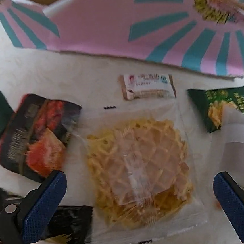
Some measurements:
Question: Can u tell how long the small beige bar near (147, 87) is
Give it in inches.
Answer: around 2.2 in

Question: The pink-teal cardboard box near (140, 31) is how far from the camera? Give it in inches.
Answer: around 6.2 in

